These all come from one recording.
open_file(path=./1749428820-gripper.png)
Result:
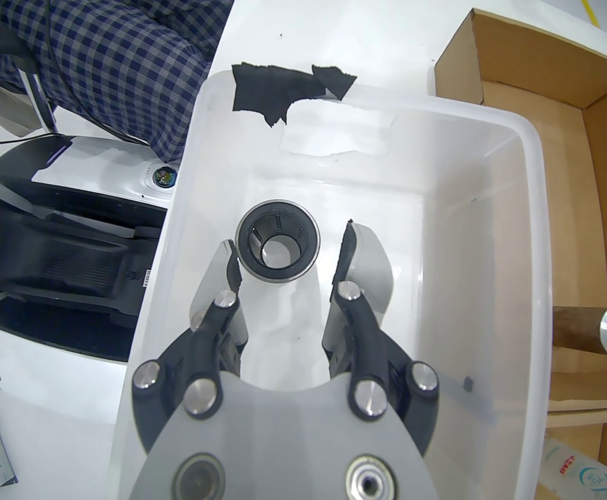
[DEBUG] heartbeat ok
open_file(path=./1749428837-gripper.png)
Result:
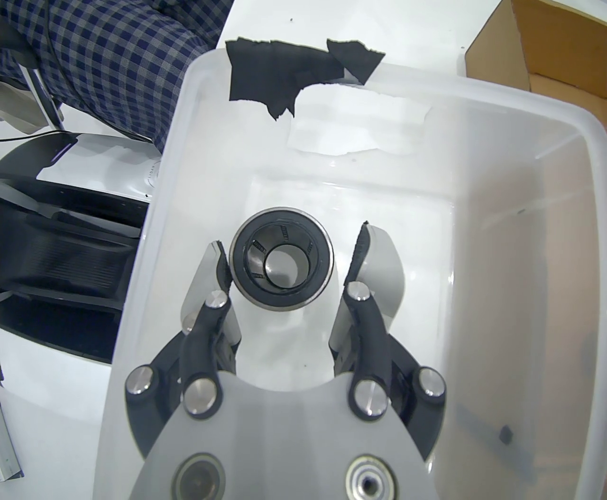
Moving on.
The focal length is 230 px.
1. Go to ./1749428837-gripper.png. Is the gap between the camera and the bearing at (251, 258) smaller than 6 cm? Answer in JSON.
{"result": false}
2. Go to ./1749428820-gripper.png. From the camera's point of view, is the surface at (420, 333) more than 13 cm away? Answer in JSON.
{"result": true}
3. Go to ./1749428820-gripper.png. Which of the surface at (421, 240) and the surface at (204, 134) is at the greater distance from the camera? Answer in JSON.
{"result": "surface at (421, 240)"}
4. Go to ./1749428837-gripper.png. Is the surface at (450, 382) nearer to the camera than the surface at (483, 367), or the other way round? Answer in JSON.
{"result": "surface at (483, 367)"}
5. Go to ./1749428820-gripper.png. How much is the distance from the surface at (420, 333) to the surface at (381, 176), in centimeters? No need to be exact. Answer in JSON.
{"result_cm": 14}
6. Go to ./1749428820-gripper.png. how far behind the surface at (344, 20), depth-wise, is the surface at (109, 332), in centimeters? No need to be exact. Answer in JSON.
{"result_cm": 21}
